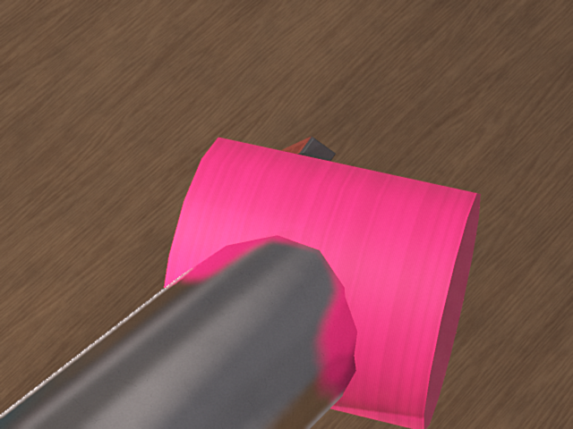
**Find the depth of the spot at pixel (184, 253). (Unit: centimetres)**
about 69 cm

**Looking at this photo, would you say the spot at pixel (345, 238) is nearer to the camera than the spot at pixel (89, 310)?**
yes

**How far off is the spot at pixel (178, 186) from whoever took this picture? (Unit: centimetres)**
about 235 cm

